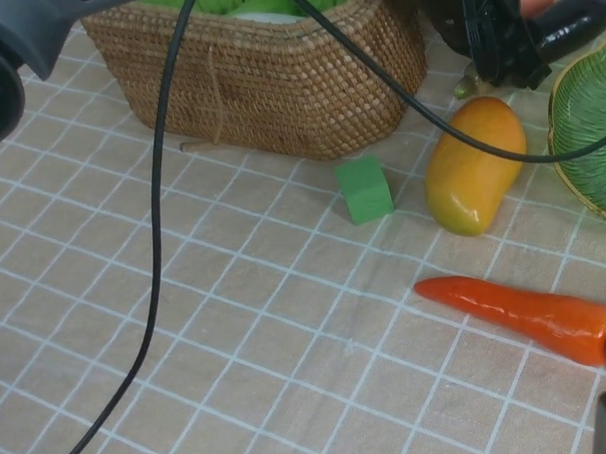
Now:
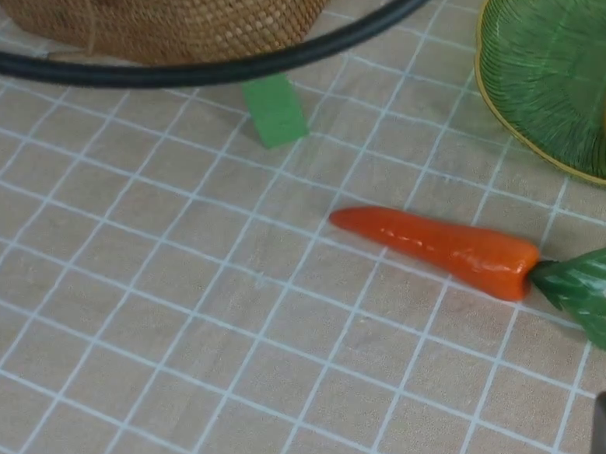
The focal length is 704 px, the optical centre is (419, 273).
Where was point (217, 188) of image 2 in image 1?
[311, 263]
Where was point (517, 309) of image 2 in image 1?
[599, 373]
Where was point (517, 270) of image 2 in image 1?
[598, 335]
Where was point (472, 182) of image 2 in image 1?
[549, 250]
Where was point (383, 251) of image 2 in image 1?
[466, 319]
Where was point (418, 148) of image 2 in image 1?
[497, 221]
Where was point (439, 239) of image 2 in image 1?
[520, 306]
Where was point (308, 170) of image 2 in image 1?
[393, 245]
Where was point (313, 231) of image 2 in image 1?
[399, 300]
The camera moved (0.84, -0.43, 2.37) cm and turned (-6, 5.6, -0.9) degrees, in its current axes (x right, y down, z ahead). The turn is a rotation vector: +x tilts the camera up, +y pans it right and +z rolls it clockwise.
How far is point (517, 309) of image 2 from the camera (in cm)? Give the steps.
In image 1: (599, 373)
Lens distortion: small
Corrected for the turn = (599, 373) rotated by (6, -5.6, 0.9) degrees = (525, 300)
Parallax in y = 300 - 309 = -9 px, too small to triangulate
Depth by eye: about 44.4 cm
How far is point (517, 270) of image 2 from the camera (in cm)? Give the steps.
In image 1: (598, 335)
Lens distortion: small
Corrected for the turn = (598, 335) rotated by (6, -5.6, 0.9) degrees = (525, 263)
Parallax in x = 525 - 517 = 8 px, too small to triangulate
Depth by eye: about 42.0 cm
